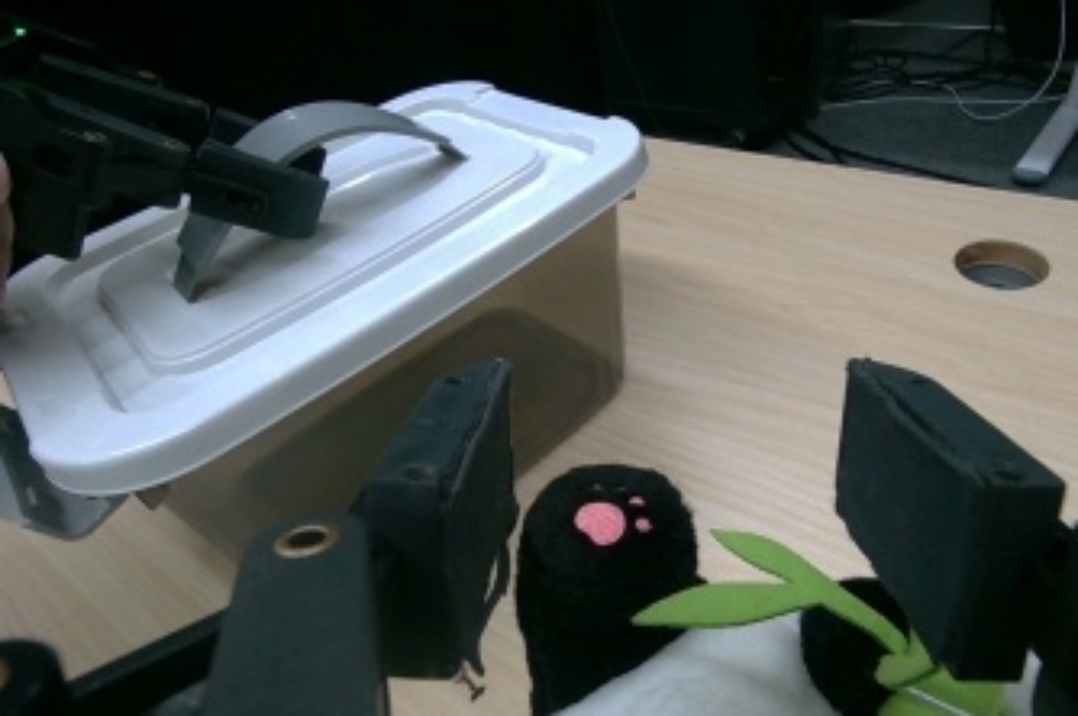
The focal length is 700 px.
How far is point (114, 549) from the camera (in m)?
0.343
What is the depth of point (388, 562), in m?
0.071
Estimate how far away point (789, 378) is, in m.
0.362
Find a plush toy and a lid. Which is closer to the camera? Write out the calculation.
Plush toy: at (679, 662), depth ≈ 16.2 cm
Lid: at (153, 375), depth ≈ 22.6 cm
Comparison: 16.2 < 22.6
Closer to the camera: plush toy
